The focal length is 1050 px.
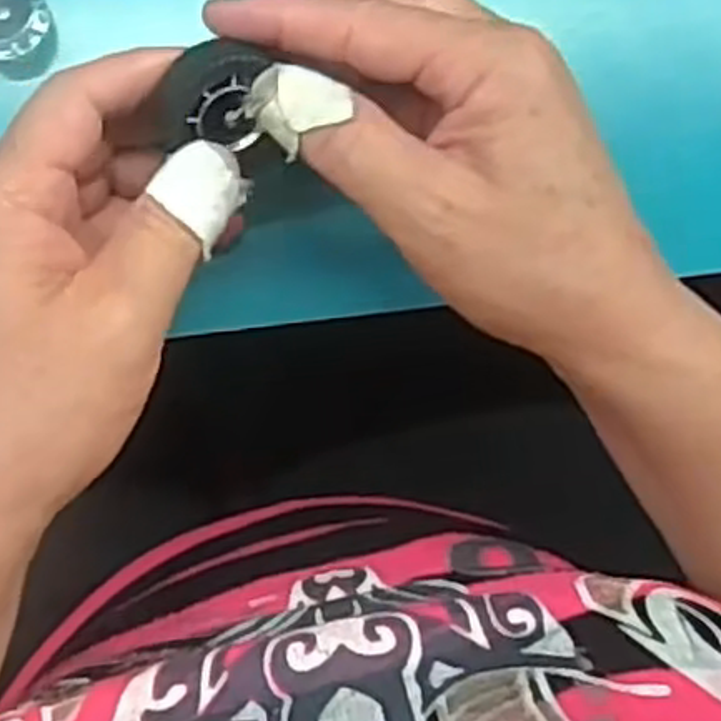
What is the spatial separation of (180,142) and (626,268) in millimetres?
120

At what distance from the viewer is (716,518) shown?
314mm

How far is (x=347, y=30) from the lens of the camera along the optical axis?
0.862ft

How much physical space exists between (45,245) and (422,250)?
0.307 feet

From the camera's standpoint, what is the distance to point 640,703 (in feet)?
0.824

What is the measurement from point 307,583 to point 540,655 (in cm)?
9.8

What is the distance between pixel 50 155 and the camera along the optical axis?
0.838 feet

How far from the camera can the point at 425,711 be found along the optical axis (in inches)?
10.25

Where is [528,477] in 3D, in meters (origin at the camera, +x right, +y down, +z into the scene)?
(0.074, 0.049, 0.495)

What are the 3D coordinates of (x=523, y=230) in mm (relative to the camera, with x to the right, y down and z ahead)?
(40, -33, 260)

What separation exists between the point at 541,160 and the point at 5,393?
0.141 metres

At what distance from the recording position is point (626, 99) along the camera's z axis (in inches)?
14.12

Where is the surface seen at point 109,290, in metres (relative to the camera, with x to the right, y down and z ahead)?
(-0.062, -0.018, 0.253)

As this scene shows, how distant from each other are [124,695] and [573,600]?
118mm

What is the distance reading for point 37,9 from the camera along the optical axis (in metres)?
0.305

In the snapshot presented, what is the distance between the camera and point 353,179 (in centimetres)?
26.3

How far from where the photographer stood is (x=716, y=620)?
0.944 feet
